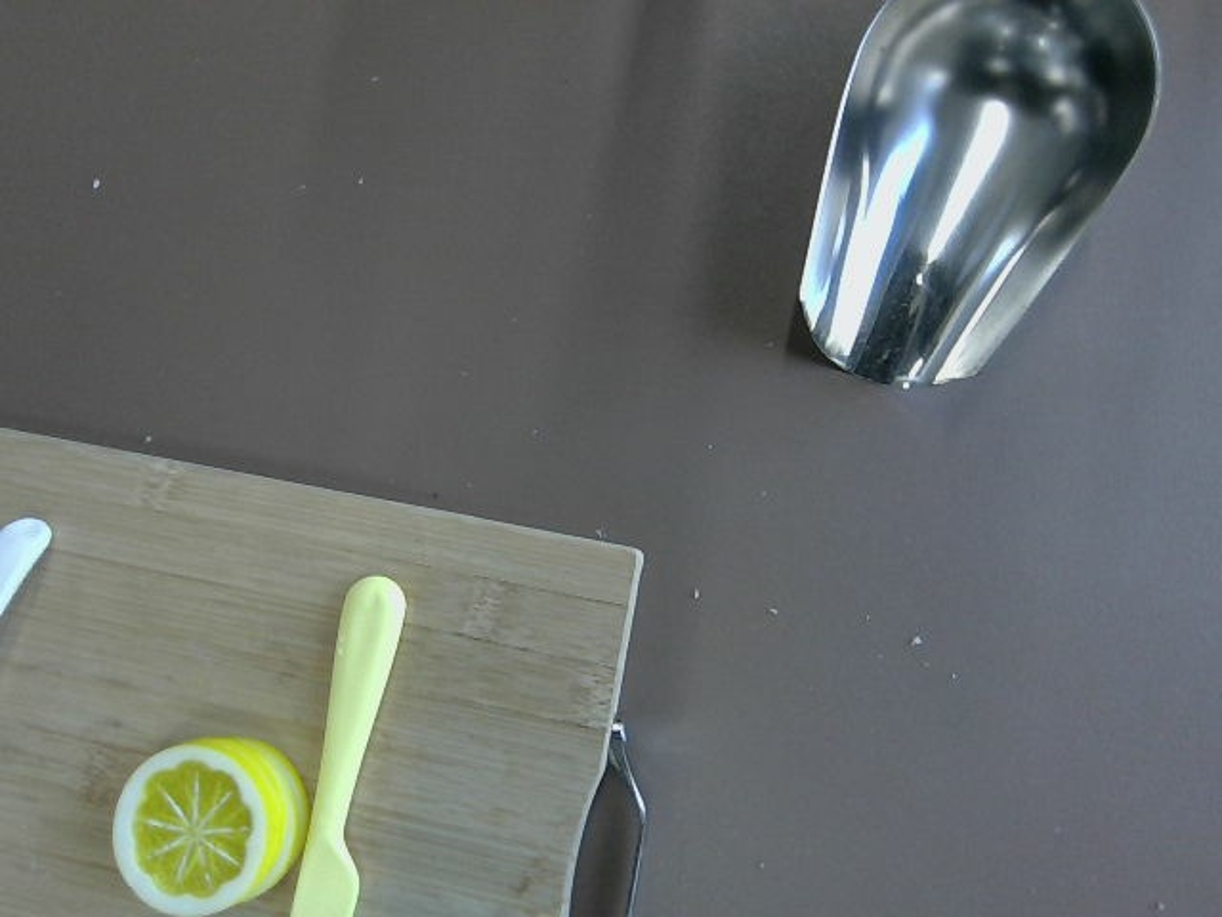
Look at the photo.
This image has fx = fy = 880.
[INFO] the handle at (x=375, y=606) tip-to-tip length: 9 centimeters.
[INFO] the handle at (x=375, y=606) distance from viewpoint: 32 centimeters.
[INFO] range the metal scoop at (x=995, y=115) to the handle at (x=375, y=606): 28 centimeters.
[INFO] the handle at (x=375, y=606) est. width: 2 centimeters.
